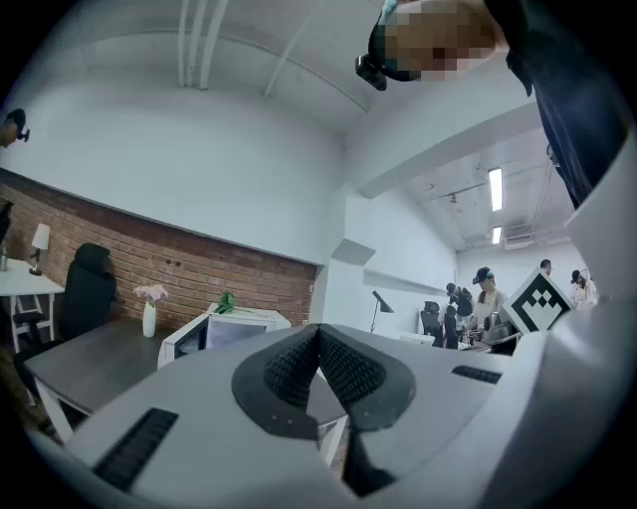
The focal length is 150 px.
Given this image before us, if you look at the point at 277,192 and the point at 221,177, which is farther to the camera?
the point at 277,192

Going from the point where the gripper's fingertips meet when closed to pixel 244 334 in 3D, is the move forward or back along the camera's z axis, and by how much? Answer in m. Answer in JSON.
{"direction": "forward", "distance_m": 0.727}

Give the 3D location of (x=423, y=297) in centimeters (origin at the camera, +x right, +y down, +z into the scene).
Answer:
(208.0, 89.4, 249.0)

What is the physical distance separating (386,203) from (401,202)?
0.49 metres

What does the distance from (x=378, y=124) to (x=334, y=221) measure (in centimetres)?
113.5

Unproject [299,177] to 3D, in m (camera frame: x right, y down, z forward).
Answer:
(-0.153, -0.654, 1.226)

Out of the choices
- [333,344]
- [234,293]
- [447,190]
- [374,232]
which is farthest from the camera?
[447,190]

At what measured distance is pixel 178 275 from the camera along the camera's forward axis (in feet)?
2.53

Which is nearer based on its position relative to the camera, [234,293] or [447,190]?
[234,293]

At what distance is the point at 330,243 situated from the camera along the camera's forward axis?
1.23 metres

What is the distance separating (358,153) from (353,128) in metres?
0.58

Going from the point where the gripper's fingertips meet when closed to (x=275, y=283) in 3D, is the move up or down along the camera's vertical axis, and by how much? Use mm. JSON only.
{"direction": "down", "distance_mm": 195}

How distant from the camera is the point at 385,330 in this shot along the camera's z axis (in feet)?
5.47

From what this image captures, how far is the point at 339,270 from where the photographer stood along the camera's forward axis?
4.039ft

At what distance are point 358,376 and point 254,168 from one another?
4.231 ft

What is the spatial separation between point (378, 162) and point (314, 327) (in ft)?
4.64

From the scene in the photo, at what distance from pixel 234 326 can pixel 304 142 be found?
1.72 m

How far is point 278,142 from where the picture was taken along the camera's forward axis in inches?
45.78

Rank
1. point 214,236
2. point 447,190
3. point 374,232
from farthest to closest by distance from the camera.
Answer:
point 447,190
point 374,232
point 214,236

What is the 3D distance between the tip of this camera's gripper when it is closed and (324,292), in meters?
1.07

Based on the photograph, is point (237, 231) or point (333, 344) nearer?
point (333, 344)

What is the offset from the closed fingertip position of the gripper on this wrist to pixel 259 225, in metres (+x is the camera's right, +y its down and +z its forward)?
(-0.404, -0.239, 0.880)

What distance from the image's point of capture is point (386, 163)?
104.0cm

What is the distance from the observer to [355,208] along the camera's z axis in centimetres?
122.3

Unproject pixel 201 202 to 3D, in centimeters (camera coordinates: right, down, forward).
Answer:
(-73.5, -31.9, 79.5)

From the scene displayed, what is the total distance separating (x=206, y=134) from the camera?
826mm

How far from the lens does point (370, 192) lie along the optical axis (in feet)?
4.27
